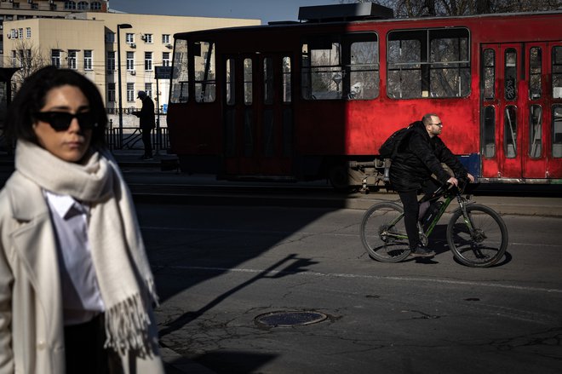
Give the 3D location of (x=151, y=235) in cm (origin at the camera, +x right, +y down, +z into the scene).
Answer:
(-181, 68, 1449)

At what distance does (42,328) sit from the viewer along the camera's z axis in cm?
344

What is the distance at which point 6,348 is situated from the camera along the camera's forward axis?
137 inches

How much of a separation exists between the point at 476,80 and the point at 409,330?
11.5 metres

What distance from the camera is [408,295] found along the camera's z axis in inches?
380

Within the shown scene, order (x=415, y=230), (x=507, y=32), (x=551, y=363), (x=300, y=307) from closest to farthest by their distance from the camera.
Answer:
(x=551, y=363) → (x=300, y=307) → (x=415, y=230) → (x=507, y=32)

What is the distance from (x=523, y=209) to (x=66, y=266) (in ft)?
44.8

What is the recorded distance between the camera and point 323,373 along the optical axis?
688 cm

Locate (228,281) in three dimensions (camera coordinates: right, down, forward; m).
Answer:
(-0.54, 0.97, 10.58)

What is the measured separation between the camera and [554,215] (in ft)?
52.9

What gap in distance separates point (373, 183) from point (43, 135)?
16485 millimetres

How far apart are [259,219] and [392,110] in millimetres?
4473

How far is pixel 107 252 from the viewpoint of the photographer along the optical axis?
356 cm

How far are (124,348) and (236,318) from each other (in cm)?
521

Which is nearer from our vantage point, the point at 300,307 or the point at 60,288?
the point at 60,288

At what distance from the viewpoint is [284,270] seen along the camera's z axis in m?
11.3

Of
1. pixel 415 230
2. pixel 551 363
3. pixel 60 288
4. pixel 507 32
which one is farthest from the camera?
pixel 507 32

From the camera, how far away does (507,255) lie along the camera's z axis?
39.7 ft

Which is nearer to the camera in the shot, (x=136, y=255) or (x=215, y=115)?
(x=136, y=255)

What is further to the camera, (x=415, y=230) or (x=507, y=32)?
(x=507, y=32)

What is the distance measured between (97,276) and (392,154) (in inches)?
318

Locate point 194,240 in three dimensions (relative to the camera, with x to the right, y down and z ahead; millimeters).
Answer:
(-1167, 724, 13930)

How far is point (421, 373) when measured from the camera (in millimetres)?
6820
